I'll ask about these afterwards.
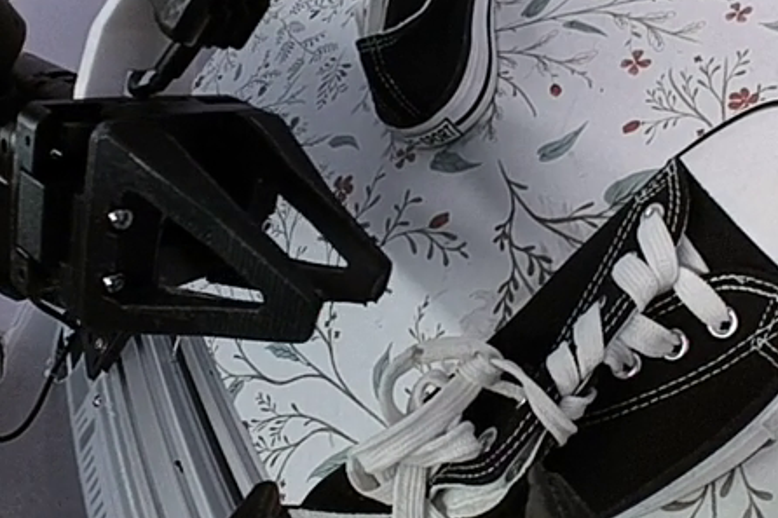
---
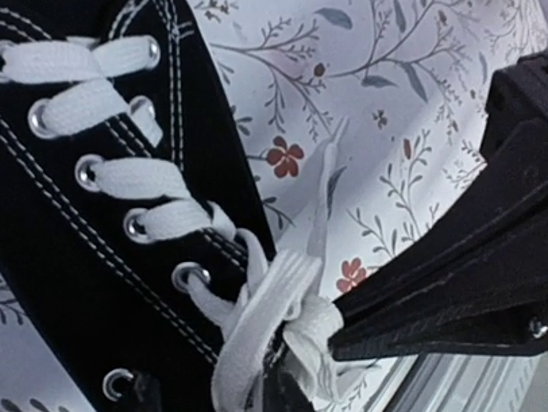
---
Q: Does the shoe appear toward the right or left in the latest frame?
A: Left
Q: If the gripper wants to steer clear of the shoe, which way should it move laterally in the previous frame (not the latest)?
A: Left
